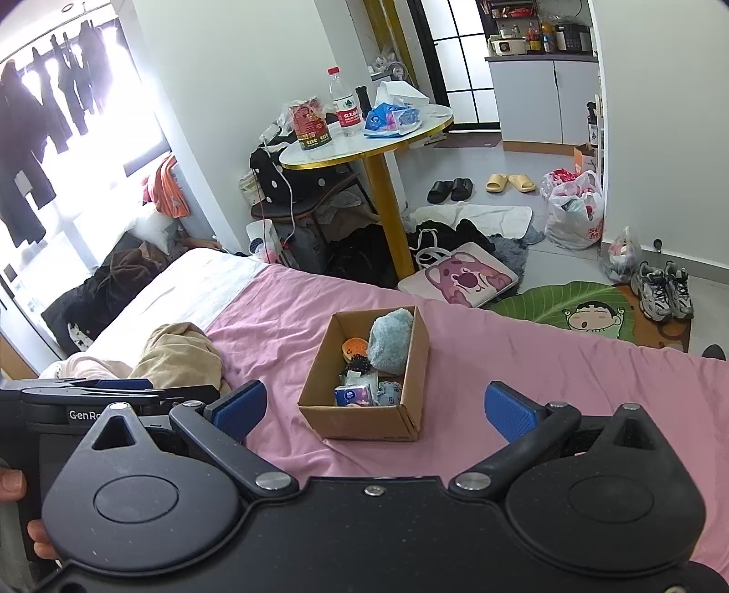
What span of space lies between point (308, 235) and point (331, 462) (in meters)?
1.145

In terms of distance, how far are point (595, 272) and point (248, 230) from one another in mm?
1491

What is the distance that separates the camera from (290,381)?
61.2 cm

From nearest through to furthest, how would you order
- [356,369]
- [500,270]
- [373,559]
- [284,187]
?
[373,559] < [356,369] < [500,270] < [284,187]

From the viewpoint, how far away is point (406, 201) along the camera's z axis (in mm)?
1955

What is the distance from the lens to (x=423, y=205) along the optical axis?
1.927 meters

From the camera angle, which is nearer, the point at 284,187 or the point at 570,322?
the point at 570,322

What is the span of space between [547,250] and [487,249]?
27.5cm

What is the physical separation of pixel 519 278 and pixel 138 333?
4.522ft

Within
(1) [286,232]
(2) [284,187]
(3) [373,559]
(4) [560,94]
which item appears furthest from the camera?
(4) [560,94]

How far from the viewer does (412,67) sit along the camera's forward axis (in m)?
2.535

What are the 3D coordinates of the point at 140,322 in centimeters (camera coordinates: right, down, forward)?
(-78.5, 6.8, 93.9)

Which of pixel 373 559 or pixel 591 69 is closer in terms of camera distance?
pixel 373 559

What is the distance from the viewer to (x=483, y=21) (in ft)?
6.309

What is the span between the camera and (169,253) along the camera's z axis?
2.120 m

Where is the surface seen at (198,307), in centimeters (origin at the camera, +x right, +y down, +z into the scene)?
(-50.9, 1.5, 89.2)

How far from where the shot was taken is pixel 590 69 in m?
1.460

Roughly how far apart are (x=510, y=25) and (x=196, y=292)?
275.4cm

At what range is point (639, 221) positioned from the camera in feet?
3.339

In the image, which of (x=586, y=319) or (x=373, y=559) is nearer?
(x=373, y=559)

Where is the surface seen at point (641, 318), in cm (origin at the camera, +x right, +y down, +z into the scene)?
(94.1, 5.6, 92.8)

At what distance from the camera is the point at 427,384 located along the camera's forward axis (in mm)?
520

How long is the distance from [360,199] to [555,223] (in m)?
0.968
